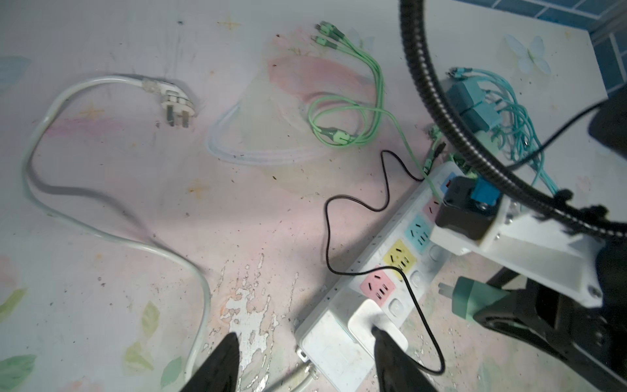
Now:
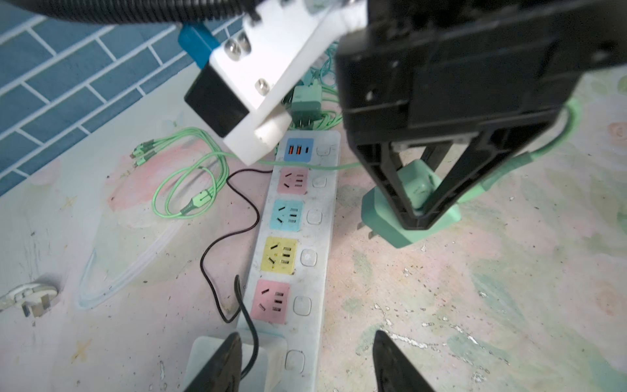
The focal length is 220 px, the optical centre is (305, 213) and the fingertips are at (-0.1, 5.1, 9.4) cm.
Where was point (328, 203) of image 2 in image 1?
[448, 252]
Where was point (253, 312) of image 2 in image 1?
[363, 285]
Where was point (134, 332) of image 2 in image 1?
[249, 213]
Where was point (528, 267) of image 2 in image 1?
[509, 382]
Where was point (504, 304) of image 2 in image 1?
[484, 391]
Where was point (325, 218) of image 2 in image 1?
[441, 261]
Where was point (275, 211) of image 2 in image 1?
[413, 223]
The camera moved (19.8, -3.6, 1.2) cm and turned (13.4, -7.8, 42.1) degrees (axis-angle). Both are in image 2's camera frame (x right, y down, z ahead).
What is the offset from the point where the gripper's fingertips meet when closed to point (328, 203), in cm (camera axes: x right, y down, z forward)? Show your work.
In image 1: (448, 252)
Lens distortion: small
Corrected for the turn = (448, 252) rotated by (-13.4, 7.8, -42.1) degrees = (501, 176)
Parallax in x = 501 − 328 = 173 px
Pixels from centre = 501 − 305 = 196 px
Depth = (focal length × move right − pixels from centre × move ahead) ÷ parallax = (220 × 19.8 − 196 × 1.2) ÷ 173 = (4356 − 235.2) ÷ 173 = 4120.8 ÷ 173 = 23.8 cm
Right of the camera = (x − centre x) × depth ÷ focal length = (328 − 305) × 23.8 ÷ 220 = 2.5 cm
Down from the camera = (y − centre y) × depth ÷ focal length = (203 − 213) × 23.8 ÷ 220 = -1.1 cm
Offset = (right, down, depth) − fingertips = (2.5, -1.1, 23.8) − (-0.1, 5.1, 9.4) = (2.6, -6.2, 14.4) cm
Would the fingertips close on that exact spot? no
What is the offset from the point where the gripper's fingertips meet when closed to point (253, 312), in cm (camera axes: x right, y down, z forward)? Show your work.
In image 1: (363, 285)
Lens distortion: small
Corrected for the turn = (363, 285) rotated by (-13.4, 7.8, -42.1) degrees = (459, 269)
Parallax in x = 459 − 253 = 206 px
Pixels from centre = 459 − 305 = 154 px
Depth = (focal length × move right − pixels from centre × move ahead) ÷ parallax = (220 × 19.8 − 154 × 1.2) ÷ 206 = (4356 − 184.8) ÷ 206 = 4171.2 ÷ 206 = 20.2 cm
Right of the camera ≈ -4.7 cm
Down from the camera ≈ 8.5 cm
Offset = (right, down, depth) − fingertips = (-4.7, 8.5, 20.2) − (-0.1, 5.1, 9.4) = (-4.6, 3.4, 10.8) cm
Would the fingertips close on that exact spot? no
